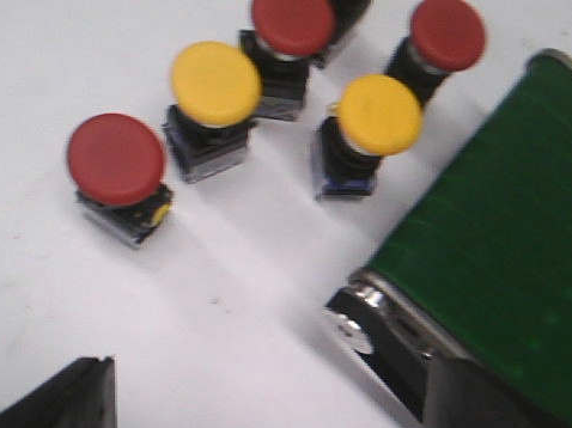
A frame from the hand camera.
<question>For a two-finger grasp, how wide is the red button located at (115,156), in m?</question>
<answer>0.037 metres</answer>
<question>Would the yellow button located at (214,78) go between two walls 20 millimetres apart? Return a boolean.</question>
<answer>False</answer>
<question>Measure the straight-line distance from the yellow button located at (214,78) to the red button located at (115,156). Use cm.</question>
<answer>5.4 centimetres</answer>
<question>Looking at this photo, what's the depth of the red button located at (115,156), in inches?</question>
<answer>9.2 inches</answer>
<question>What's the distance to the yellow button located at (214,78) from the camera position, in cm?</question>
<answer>24.9 centimetres</answer>
